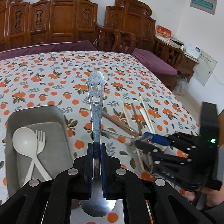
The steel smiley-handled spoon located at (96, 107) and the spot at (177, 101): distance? 49.8 centimetres.
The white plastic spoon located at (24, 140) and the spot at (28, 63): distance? 43.0 centimetres.
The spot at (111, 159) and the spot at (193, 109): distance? 188.4 centimetres.
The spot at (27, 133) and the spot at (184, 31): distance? 224.6 centimetres.
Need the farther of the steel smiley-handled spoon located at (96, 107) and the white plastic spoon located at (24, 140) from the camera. The white plastic spoon.
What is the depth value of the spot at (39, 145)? 22.2 centimetres.
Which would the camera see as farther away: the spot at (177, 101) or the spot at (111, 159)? The spot at (177, 101).
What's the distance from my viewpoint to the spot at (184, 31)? 143.5 centimetres.
